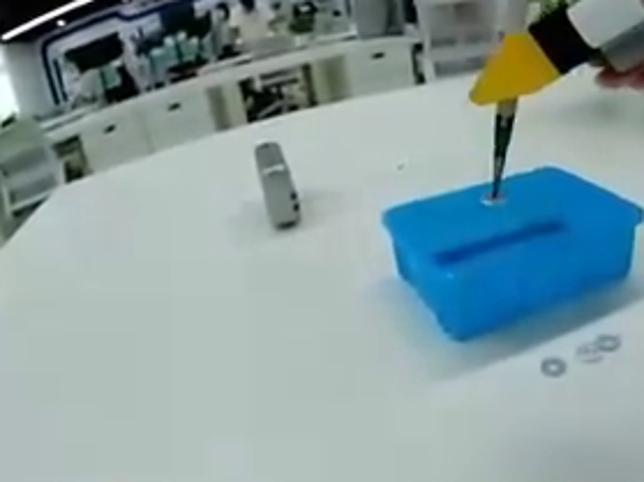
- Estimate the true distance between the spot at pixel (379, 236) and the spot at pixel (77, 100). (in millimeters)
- 5671 millimeters
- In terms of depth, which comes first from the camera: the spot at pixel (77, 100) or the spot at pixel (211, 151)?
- the spot at pixel (211, 151)
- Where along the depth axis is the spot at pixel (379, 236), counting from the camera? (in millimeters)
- 453 millimeters
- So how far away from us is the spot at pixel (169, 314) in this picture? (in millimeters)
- 412 millimeters
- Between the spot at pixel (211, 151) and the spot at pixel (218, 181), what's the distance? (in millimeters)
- 243 millimeters
